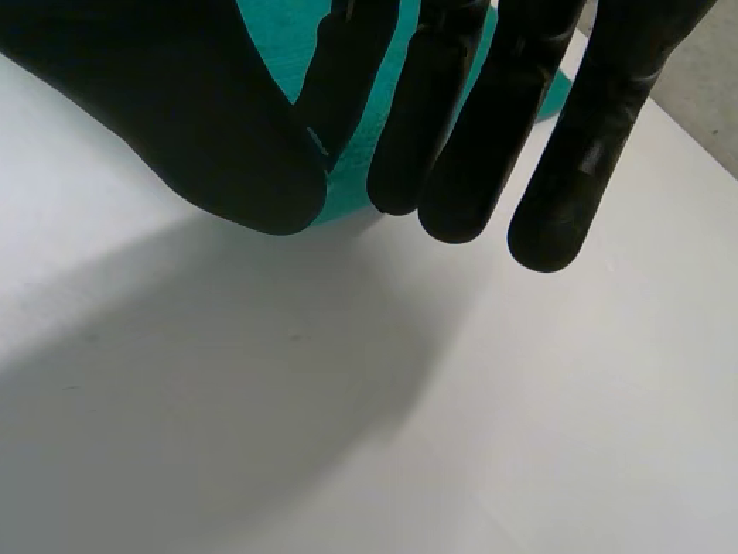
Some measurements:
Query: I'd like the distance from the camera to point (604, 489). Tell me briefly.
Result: In this image, the depth of point (604, 489) is roughly 21.0 centimeters.
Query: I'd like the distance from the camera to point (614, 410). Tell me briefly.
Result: In this image, the depth of point (614, 410) is roughly 23.8 centimeters.
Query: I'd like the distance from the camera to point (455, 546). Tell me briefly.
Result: In this image, the depth of point (455, 546) is roughly 16.6 centimeters.
